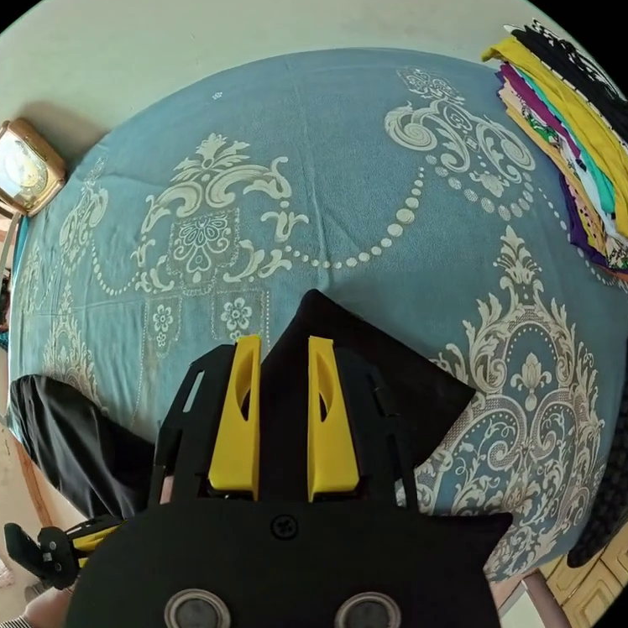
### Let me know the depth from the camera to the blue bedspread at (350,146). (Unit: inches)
12.5 in

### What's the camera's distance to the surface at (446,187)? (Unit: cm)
28.4 cm

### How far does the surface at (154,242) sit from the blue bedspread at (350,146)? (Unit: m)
0.357 m

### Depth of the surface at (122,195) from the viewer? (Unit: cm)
39.0 cm

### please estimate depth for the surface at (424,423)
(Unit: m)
0.228 m

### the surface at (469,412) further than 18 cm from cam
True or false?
true

